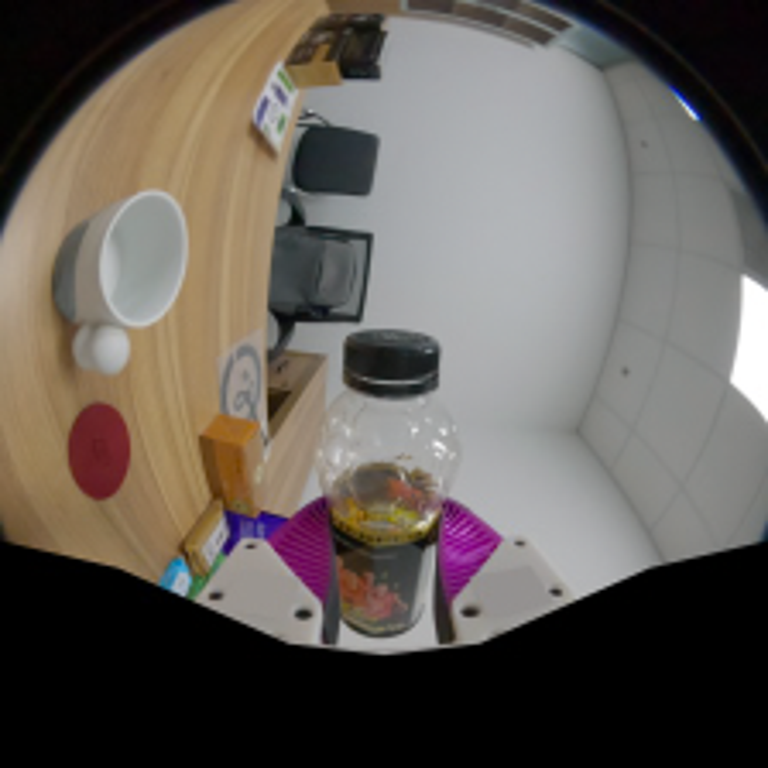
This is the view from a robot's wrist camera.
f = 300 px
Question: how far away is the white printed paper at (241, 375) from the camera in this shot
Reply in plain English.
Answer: Maybe 495mm.

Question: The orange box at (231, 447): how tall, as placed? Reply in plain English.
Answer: It's 78mm tall.

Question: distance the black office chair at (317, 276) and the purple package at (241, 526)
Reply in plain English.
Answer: Looks like 923mm.

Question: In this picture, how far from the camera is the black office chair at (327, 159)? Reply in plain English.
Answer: Somewhere near 1077mm.

